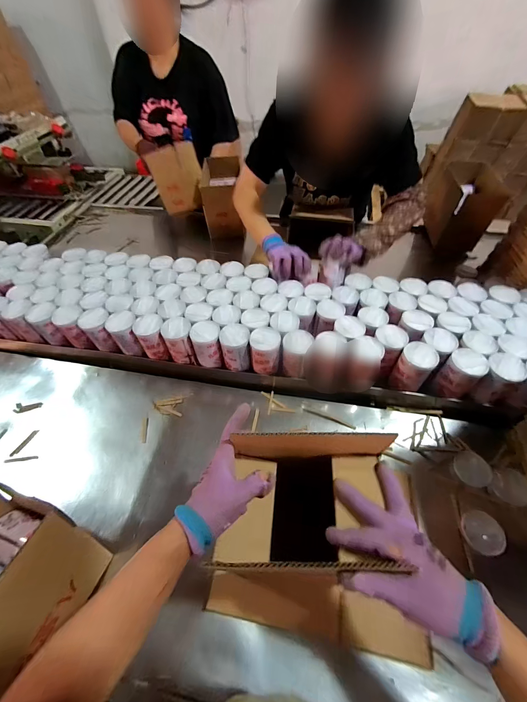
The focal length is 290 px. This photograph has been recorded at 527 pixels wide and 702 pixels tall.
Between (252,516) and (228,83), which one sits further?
(228,83)

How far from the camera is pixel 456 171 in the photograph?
93.7 centimetres

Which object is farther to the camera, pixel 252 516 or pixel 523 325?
pixel 523 325

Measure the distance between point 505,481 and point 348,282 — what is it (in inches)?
20.08

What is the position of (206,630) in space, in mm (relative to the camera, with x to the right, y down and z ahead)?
(-83, 410, 426)

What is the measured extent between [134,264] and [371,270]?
0.935m

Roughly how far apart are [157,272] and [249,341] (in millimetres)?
333

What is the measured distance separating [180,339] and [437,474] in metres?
0.573

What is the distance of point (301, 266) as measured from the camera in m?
0.712

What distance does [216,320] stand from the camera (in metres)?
0.635

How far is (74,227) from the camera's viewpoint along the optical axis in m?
1.108

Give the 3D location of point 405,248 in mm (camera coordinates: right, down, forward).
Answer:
(574, -415, 1179)

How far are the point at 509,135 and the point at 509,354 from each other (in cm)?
191.4

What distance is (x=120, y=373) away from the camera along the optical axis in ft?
2.424

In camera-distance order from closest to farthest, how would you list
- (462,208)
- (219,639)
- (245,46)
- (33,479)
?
1. (219,639)
2. (33,479)
3. (462,208)
4. (245,46)

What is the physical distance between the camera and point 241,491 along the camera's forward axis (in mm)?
328

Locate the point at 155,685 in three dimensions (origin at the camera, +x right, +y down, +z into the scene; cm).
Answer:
(-14.4, 44.5, 38.7)

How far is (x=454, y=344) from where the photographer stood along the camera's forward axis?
0.582 meters

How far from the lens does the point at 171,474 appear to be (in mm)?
572

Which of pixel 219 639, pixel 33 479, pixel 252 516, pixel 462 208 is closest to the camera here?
pixel 252 516

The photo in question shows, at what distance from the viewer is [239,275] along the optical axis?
0.733 meters

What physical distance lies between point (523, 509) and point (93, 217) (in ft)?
5.036

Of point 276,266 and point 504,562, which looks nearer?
point 504,562
